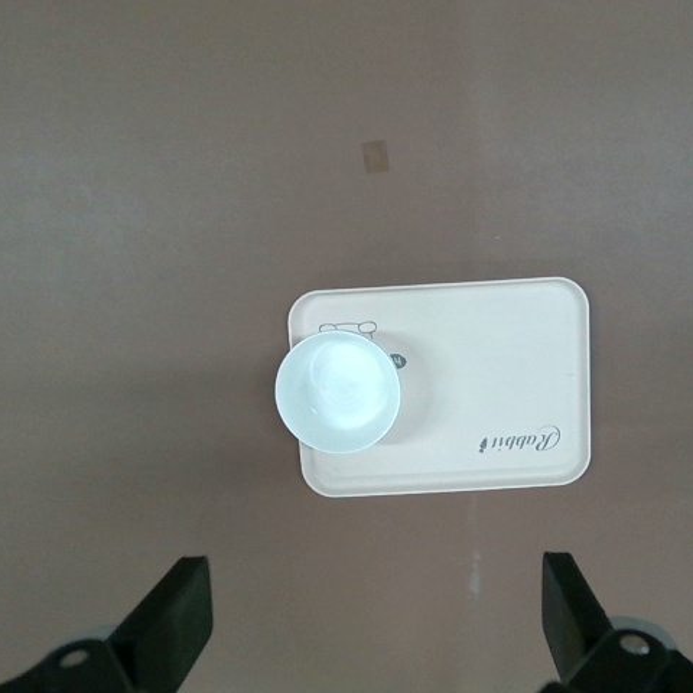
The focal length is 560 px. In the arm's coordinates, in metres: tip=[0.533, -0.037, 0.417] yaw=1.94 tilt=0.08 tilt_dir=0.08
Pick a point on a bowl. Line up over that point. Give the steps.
Bowl: at (338, 383)
Going straight down, the gripper lands at: (414, 345)
Offset right in the image ≈ -0.077 m
Offset up in the image ≈ -0.036 m
Image right, in the arm's axes = (cos(yaw), sin(yaw)) = (cos(1.94), sin(1.94)) = (-0.361, 0.933)
Image up, in the arm's axes = (-sin(yaw), cos(yaw)) = (-0.933, -0.361)
Move = offset right × image right + offset up × image up = -0.077 × (-0.361, 0.933) + (-0.036) × (-0.933, -0.361) = (0.061, -0.059) m
Target = tip + move = (0.533, -0.037) + (0.061, -0.059) = (0.594, -0.096) m
Length of the move = √(0.061² + (-0.059)²) = 0.085 m
Lined up already (within 0.02 m)? 0.085 ≥ 0.02, so no
